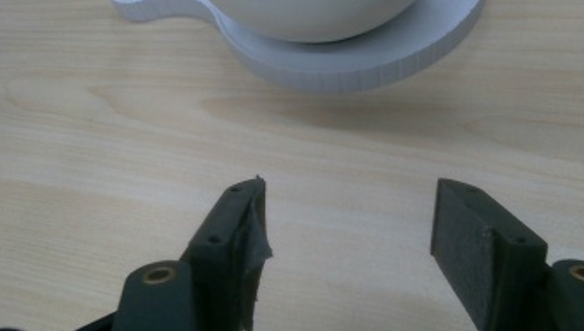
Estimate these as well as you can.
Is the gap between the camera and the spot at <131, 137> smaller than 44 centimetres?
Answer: yes
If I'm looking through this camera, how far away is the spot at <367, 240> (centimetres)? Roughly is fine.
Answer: 16
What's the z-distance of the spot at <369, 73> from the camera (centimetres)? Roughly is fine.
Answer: 19
